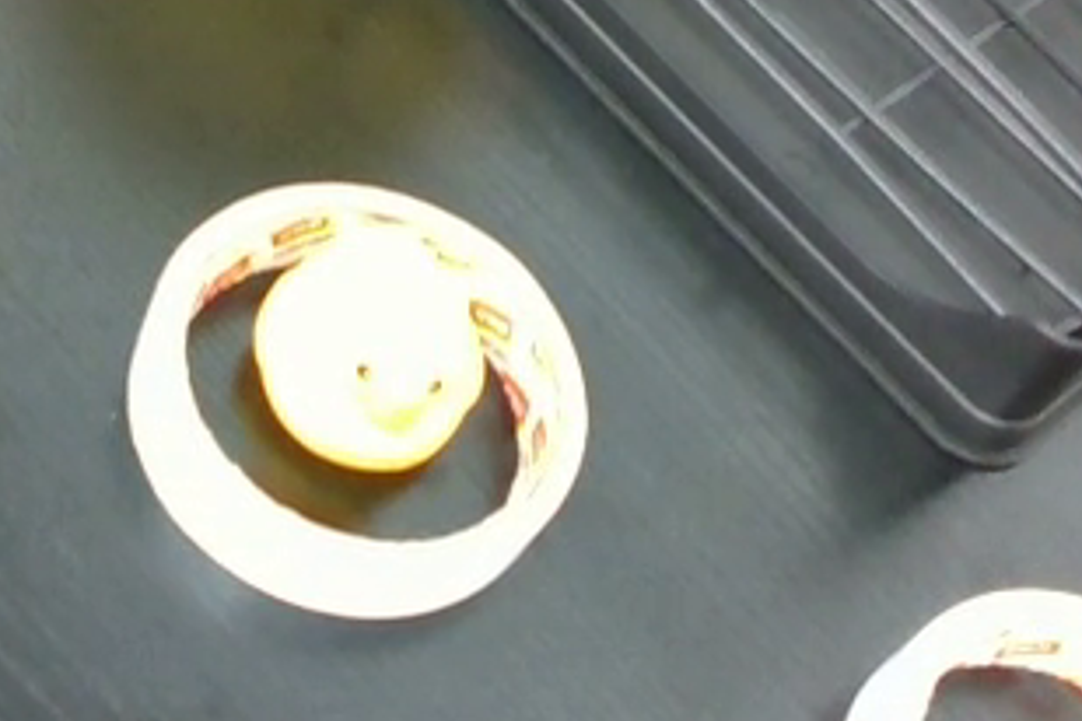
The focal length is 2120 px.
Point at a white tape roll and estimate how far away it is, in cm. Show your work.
Pixel: (313, 568)
Edges: (153, 301), (557, 503)
Span in the image = sqrt((557 - 153)^2 + (503 - 301)^2) = 452 px
Actual span: about 9.3 cm
Depth = focal length * actual span / span in the image = 2120 * 9.3 / 452 = 43.6 cm
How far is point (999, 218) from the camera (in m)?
0.508
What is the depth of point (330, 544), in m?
0.417
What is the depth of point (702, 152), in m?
0.508
